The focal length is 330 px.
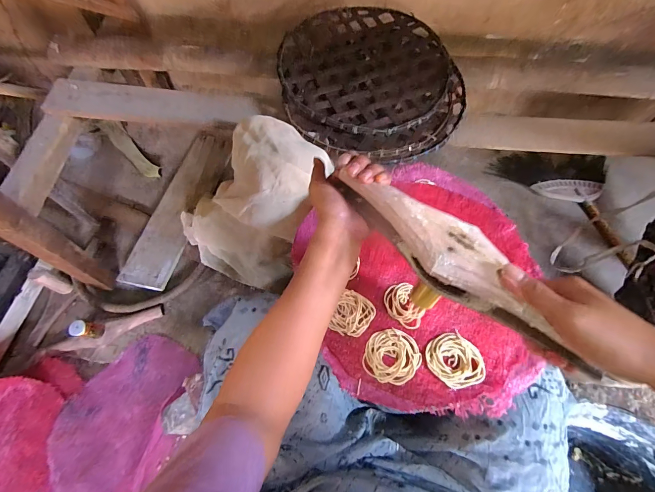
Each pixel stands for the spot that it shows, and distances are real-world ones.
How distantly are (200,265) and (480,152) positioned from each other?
983 millimetres

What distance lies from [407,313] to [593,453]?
659 mm

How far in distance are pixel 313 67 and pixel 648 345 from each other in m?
0.708

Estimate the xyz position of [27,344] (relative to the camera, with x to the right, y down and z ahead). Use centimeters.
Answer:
(-72.4, 23.7, 78.8)

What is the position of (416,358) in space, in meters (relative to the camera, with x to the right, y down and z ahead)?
(0.118, 0.150, 0.435)

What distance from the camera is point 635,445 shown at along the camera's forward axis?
648 millimetres

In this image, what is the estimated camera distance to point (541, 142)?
674 mm

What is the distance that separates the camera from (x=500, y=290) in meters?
0.292

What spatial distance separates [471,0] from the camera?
83.6 centimetres

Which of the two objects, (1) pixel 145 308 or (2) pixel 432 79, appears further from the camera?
(1) pixel 145 308

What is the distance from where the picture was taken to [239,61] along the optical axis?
729 millimetres

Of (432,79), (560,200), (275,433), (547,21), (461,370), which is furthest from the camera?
(560,200)

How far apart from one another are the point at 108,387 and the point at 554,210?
131.9 cm

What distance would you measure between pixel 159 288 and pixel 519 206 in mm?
1081

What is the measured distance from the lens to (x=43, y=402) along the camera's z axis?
0.736 m

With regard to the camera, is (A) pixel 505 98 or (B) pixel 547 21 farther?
(A) pixel 505 98

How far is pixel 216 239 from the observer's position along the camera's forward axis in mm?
779

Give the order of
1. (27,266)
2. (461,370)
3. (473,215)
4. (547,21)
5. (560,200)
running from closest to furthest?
(461,370) < (473,215) < (27,266) < (547,21) < (560,200)

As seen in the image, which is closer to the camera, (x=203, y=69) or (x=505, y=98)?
(x=203, y=69)

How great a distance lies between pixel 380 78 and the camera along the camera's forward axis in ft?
2.260

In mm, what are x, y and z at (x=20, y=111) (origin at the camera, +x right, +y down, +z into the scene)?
(-1179, -515, 1257)

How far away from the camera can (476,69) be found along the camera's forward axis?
0.742 meters

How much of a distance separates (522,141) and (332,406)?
2.077 feet
